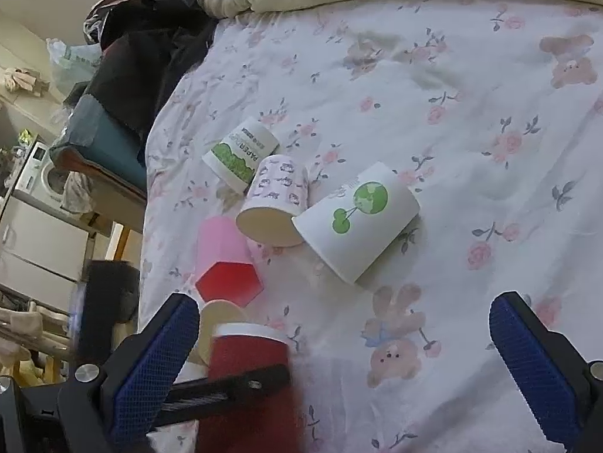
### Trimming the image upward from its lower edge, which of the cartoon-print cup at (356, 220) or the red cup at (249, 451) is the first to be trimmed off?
The red cup.

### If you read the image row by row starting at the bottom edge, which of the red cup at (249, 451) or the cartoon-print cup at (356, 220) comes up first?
The red cup.

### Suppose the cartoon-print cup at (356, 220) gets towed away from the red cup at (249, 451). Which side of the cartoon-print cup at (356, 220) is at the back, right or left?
Left.

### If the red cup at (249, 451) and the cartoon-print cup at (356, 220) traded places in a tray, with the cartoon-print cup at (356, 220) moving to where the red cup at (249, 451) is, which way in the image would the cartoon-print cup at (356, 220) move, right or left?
Left.

